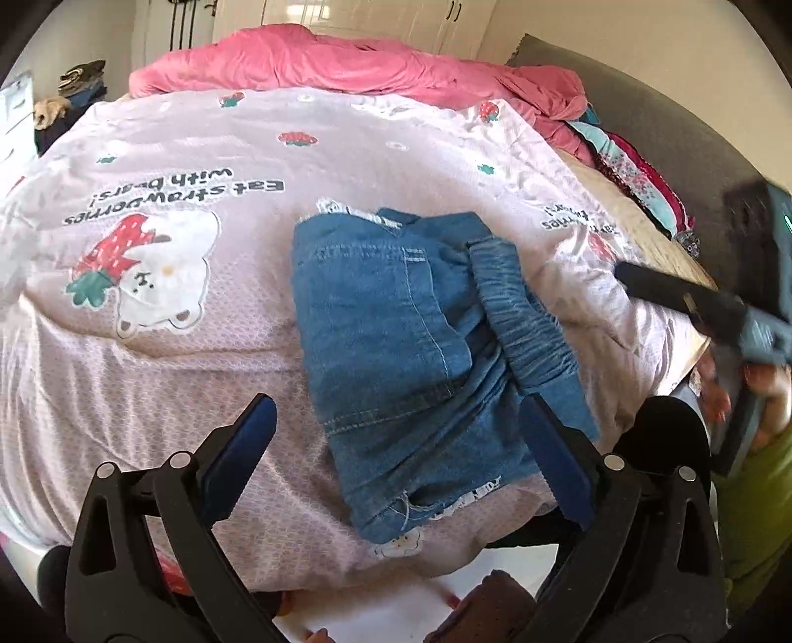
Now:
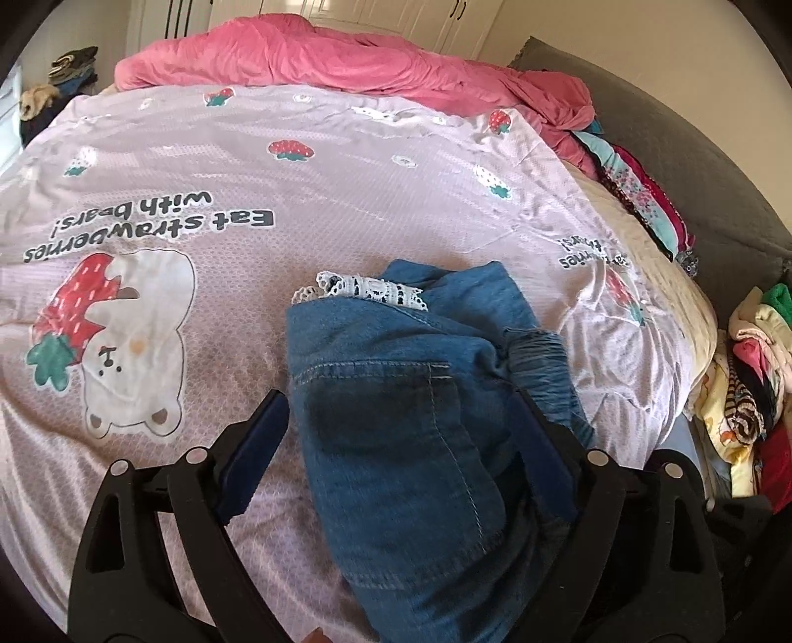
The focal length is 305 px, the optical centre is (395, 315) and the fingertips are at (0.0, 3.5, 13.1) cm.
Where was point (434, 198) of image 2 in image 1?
[422, 173]
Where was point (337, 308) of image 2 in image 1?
[331, 219]
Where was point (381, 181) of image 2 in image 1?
[376, 160]
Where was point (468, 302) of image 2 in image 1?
[443, 235]
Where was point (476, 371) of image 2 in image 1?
[443, 264]
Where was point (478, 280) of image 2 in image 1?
[453, 222]
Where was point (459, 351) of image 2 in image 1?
[427, 248]
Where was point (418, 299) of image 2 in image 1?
[397, 226]
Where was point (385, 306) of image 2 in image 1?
[369, 222]
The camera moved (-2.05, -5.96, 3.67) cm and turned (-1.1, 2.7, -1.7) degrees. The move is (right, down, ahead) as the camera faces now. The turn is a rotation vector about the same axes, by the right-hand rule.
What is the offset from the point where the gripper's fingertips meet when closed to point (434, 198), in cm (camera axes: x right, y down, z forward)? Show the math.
Match in image 1: (422, 173)
Lens distortion: too large to triangulate
Depth by eye ≈ 33.5 cm
Right of the camera ≈ 4.5 cm
Down from the camera ≈ -13.6 cm
From the fingertips = (right, down, depth) − fingertips = (4.5, -13.6, 33.5) − (0.0, 3.5, 13.1) = (4.5, -17.1, 20.4) cm
Between the fingers? no
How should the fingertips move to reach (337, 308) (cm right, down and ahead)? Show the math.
Match in image 1: (331, 219)
Lens distortion: small
Corrected for the turn = (331, 219) rotated by (1.1, -2.7, 1.7) degrees = (318, 209)
Shift in y = 209 − 308 = -99 px
Pixels from centre = 209 − 315 = -106 px
Depth = (focal length × move down − pixels from centre × move ahead) / shift = (305 × (-5.96) − (-106) × 3.67) / (-99) = (-1817.8 − (-389.02)) / (-99) = -1428.78 / (-99) = 14.4 cm
Right of the camera = (x − centre x) × depth / focal length = (337 − 395) × 14.4 / 305 = -2.7 cm
Down from the camera = (y − centre y) × depth / focal length = (308 − 315) × 14.4 / 305 = -0.3 cm
From the fingertips = (right, down, depth) − fingertips = (-2.7, -0.3, 14.4) − (0.0, 3.5, 13.1) = (-2.7, -3.8, 1.3) cm
Between the fingers? no
